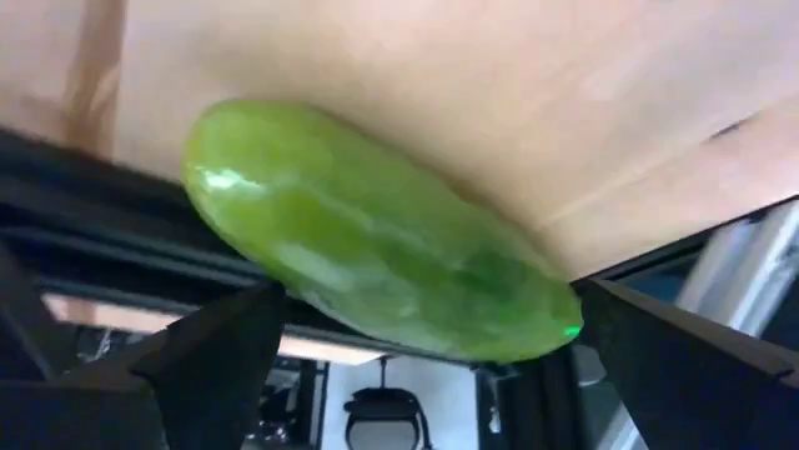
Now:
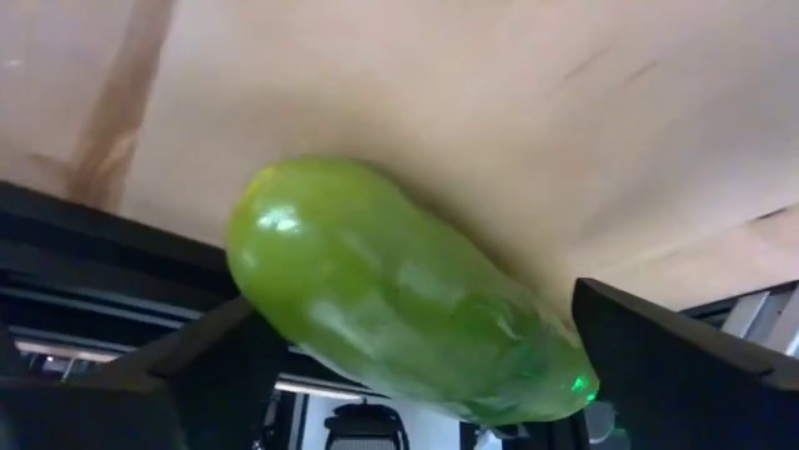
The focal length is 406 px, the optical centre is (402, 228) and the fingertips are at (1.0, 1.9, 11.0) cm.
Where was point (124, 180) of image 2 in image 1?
[113, 119]
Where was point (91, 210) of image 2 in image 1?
[87, 150]
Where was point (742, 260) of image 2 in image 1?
[709, 184]
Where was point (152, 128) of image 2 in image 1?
[131, 64]
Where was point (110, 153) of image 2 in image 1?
[97, 92]
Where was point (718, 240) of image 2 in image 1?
[682, 161]
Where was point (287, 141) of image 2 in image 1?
[250, 78]
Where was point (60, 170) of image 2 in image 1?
[56, 114]
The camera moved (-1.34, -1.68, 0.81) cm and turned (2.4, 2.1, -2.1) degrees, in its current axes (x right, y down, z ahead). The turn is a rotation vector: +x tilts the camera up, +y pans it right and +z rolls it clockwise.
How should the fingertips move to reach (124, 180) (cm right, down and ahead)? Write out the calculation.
Match in image 1: (113, 119)
Lens distortion: small
Corrected for the turn = (113, 119) rotated by (-2.4, -2.1, 2.1) degrees = (97, 123)
Shift in y = 123 - 180 = -57 px
Pixels from centre = 123 - 228 = -105 px
Depth = (focal length * move down - pixels from centre * move ahead) / shift = (406 * (-1.68) - (-105) * 0.81) / (-57) = (-682.08 - (-85.05)) / (-57) = -597.03 / (-57) = 10.5 cm
Right of the camera = (x - centre x) * depth / focal length = (124 - 402) * 10.5 / 406 = -7.2 cm
Down from the camera = (y - centre y) * depth / focal length = (180 - 228) * 10.5 / 406 = -1.2 cm
Offset = (right, down, depth) - fingertips = (-7.2, -1.2, 10.5) - (1.0, 1.9, 11.0) = (-8.2, -3.1, -0.5) cm
Would closing now pinch that exact spot? no
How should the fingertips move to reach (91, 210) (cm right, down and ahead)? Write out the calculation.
Match in image 1: (87, 150)
Lens distortion: small
Corrected for the turn = (87, 150) rotated by (-2.4, -2.1, 2.1) degrees = (68, 153)
Shift in y = 153 - 210 = -57 px
Pixels from centre = 153 - 228 = -75 px
Depth = (focal length * move down - pixels from centre * move ahead) / shift = (406 * (-1.68) - (-75) * 0.81) / (-57) = (-682.08 - (-60.75)) / (-57) = -621.33 / (-57) = 10.9 cm
Right of the camera ≈ -8.5 cm
Down from the camera ≈ -0.5 cm
Offset = (right, down, depth) - fingertips = (-8.5, -0.5, 10.9) - (1.0, 1.9, 11.0) = (-9.5, -2.4, -0.1) cm
Would closing now pinch that exact spot? no
